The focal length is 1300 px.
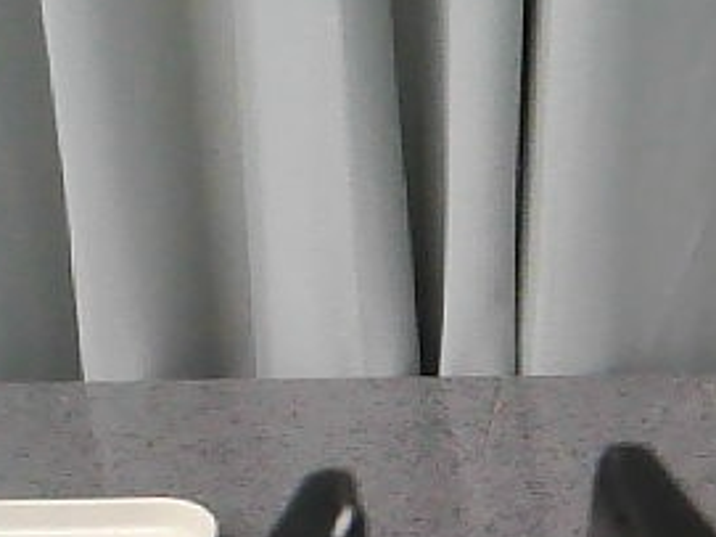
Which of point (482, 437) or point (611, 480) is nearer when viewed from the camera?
point (611, 480)

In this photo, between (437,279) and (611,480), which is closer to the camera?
(611,480)

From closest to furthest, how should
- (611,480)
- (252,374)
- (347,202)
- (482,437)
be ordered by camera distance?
(611,480) → (482,437) → (347,202) → (252,374)

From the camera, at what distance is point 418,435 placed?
62.7 centimetres

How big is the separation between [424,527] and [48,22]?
0.32m

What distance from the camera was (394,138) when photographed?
0.67m

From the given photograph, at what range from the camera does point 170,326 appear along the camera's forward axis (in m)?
0.73

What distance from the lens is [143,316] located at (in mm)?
724

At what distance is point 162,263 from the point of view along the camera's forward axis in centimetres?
72.3

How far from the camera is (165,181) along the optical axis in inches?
27.97

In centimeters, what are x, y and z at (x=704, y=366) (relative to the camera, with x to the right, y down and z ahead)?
(19.0, 5.4, 70.7)

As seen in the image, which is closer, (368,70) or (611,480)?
(611,480)

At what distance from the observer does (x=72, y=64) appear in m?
0.67

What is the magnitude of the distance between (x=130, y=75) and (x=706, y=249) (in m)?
0.32

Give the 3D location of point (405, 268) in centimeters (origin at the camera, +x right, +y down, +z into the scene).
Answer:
(2.5, 0.0, 69.2)

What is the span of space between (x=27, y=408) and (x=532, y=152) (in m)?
0.29

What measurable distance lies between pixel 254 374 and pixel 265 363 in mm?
15

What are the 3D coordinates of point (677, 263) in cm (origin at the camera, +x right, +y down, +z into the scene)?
(17.0, -0.3, 68.3)

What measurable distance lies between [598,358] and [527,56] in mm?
165

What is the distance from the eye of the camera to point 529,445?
0.61 m

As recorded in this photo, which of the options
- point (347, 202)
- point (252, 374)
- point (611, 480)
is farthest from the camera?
point (252, 374)

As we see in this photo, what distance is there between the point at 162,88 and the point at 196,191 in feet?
0.20

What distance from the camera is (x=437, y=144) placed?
0.68 m
